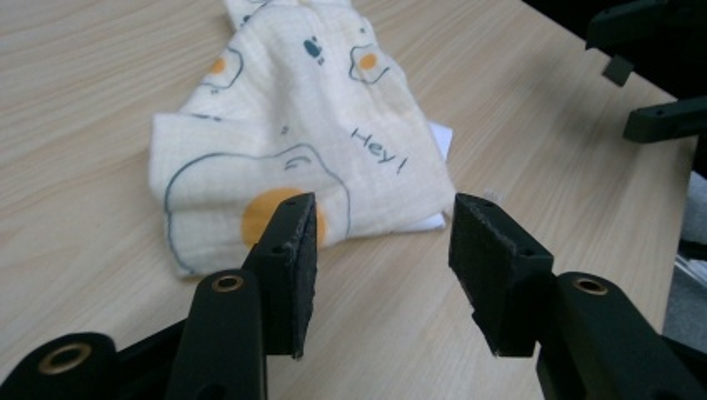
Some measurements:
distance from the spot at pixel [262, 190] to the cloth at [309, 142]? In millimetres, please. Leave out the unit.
31
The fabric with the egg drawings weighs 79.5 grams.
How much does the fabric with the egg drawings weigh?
79.5 grams
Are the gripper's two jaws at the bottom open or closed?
open
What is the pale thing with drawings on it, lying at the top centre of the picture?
a printed cloth
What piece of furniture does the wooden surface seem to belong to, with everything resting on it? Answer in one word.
table
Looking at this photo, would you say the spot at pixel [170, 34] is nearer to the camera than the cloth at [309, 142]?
No.
